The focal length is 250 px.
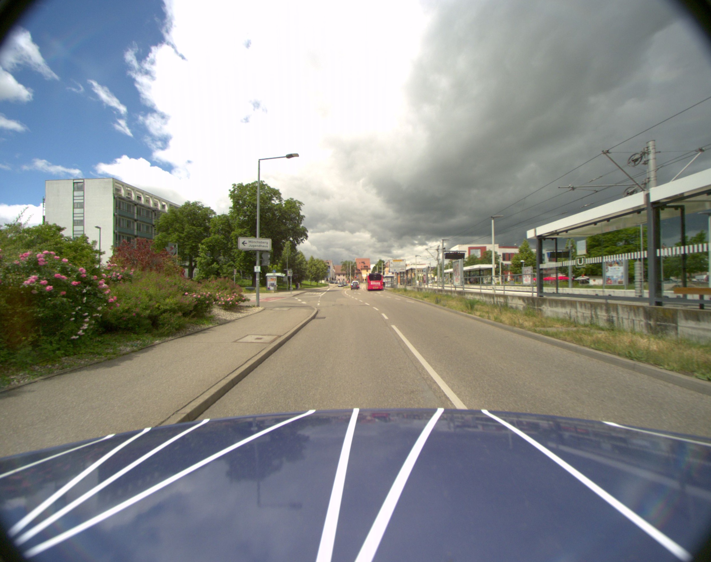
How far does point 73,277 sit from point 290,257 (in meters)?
49.2

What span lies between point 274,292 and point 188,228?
67.2ft

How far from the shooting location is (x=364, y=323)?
9896 millimetres

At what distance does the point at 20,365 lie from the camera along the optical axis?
12.1ft

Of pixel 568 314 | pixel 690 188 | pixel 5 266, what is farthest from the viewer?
pixel 568 314

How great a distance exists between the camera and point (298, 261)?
176ft

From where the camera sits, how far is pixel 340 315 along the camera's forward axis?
1222 cm

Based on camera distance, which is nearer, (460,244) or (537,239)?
(537,239)

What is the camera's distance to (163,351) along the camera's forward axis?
18.6 feet

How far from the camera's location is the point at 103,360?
4.77 m

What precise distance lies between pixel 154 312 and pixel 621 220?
40.1ft

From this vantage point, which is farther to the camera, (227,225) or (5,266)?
(227,225)

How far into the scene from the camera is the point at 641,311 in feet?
20.9

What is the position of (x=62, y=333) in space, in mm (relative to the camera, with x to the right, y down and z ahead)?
(-5062, 851, 4287)

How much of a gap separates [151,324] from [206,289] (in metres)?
5.50

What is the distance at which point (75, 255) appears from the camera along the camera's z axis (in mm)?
6408

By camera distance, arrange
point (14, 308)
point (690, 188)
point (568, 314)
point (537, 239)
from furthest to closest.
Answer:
point (537, 239), point (568, 314), point (690, 188), point (14, 308)

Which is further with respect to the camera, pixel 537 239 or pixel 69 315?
pixel 537 239

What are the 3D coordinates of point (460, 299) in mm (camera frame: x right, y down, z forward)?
(6278, 941, 15191)

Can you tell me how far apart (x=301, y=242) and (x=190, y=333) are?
3895 cm

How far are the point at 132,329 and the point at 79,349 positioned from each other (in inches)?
56.7

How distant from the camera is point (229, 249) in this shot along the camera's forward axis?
43816 millimetres

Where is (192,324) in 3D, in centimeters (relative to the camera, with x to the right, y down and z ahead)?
(-453, 113, 688)
